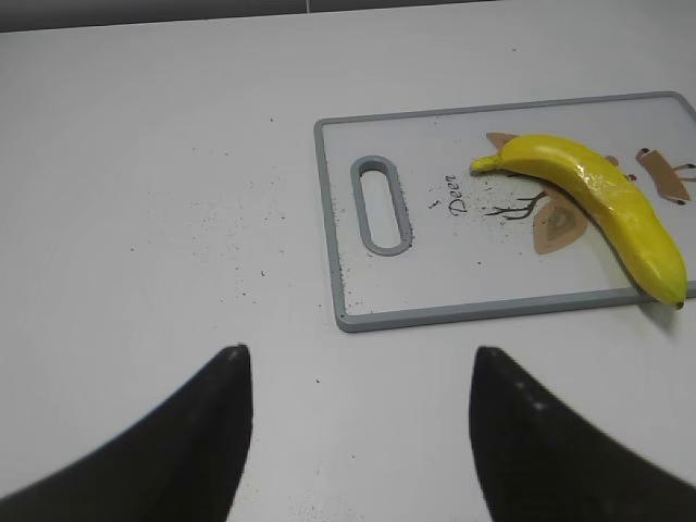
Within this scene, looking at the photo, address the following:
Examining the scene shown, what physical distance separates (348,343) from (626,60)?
441 millimetres

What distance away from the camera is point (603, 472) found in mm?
76

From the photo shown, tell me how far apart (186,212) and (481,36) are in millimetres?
381

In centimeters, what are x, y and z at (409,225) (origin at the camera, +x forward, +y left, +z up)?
(42.1, -4.6, 1.5)

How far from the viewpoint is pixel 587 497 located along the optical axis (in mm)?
80

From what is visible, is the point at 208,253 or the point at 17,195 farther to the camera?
the point at 17,195

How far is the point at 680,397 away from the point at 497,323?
0.391 ft

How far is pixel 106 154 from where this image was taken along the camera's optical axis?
0.477 metres

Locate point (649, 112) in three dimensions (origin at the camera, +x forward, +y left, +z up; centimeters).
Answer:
(50.8, -28.2, 12.4)

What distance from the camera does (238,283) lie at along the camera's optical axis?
0.394 m

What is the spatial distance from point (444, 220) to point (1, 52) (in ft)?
1.662

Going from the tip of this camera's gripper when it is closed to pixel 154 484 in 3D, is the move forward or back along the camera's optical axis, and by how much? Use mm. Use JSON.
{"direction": "back", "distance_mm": 39}

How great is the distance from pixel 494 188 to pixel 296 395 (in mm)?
234

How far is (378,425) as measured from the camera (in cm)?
33.0

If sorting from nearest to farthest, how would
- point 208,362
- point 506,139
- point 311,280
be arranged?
point 208,362, point 311,280, point 506,139

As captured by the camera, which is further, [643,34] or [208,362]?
[643,34]

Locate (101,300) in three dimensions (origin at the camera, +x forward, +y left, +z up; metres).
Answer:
(0.384, 0.178, -0.040)

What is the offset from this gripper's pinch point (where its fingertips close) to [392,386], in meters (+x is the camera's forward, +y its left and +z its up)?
(0.226, -0.024, -0.060)

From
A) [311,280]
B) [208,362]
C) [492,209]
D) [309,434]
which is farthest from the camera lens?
[492,209]

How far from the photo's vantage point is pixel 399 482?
310mm

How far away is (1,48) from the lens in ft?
1.896

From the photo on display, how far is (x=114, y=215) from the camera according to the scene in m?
0.433

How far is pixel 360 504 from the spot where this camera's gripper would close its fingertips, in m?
0.216

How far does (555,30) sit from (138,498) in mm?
648

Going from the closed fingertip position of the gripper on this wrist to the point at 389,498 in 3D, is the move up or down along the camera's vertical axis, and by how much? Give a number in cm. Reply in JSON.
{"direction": "down", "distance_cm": 11.2}

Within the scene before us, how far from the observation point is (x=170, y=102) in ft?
1.714

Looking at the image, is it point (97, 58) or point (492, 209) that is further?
point (97, 58)
